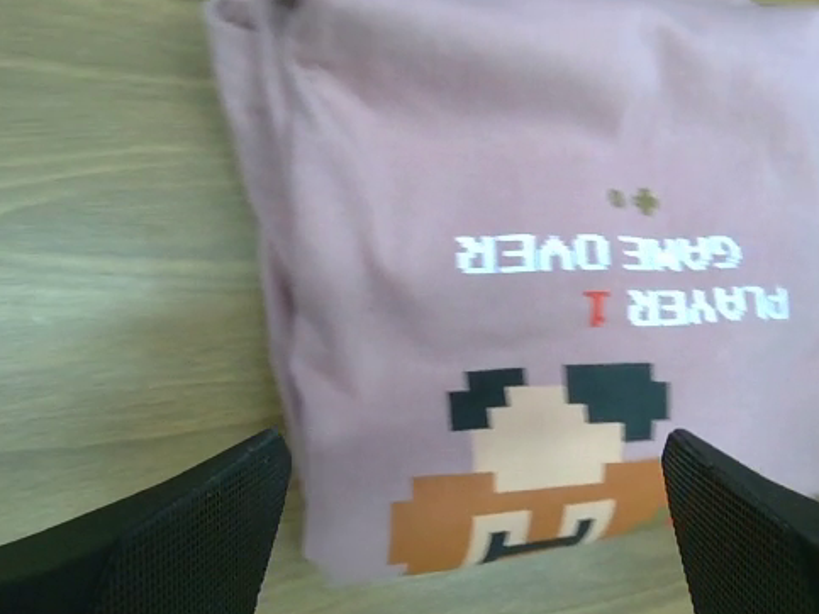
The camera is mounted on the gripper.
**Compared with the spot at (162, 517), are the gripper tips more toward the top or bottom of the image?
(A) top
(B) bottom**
A

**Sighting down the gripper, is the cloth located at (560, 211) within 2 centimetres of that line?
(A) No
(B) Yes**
A

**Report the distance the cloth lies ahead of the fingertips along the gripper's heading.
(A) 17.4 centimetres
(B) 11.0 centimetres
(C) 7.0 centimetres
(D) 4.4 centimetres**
B

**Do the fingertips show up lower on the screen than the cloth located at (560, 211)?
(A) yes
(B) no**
A

